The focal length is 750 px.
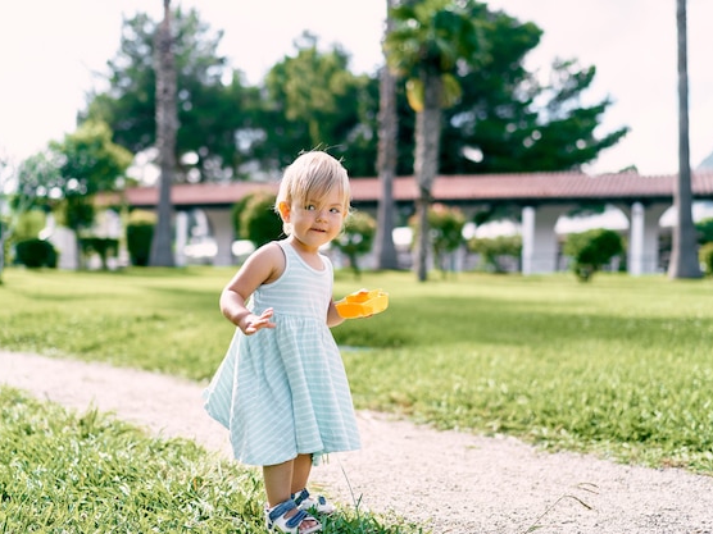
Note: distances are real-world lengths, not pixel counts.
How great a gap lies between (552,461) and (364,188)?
24545mm

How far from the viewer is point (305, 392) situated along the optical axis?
2.43 m

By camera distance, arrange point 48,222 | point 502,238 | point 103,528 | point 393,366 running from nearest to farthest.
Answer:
point 103,528 → point 393,366 → point 502,238 → point 48,222

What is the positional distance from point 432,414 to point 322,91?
32407 mm

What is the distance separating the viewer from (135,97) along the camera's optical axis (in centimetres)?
4018

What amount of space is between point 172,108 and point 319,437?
24.5 meters

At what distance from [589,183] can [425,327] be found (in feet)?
63.0

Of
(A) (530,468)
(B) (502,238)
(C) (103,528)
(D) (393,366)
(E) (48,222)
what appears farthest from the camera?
(E) (48,222)

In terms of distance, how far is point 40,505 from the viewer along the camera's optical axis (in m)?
2.58

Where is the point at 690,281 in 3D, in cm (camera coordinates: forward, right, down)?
(1993, 877, 37)

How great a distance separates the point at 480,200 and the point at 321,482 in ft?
76.6

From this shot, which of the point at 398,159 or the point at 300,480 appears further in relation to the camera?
the point at 398,159

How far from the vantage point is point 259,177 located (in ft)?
141

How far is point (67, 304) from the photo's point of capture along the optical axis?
10642 millimetres

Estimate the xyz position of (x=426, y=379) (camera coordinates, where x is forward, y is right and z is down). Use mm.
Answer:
(5220, 483, 780)

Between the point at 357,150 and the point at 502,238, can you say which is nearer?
the point at 502,238

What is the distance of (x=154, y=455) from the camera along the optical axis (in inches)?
128

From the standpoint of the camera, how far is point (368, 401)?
15.9 ft

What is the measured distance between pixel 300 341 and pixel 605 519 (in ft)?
4.19

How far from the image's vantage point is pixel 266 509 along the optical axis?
2.50 meters

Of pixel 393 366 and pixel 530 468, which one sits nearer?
pixel 530 468

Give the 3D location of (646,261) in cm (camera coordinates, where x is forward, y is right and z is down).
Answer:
(2556, 979, -17)

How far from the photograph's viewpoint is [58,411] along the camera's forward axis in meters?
4.02
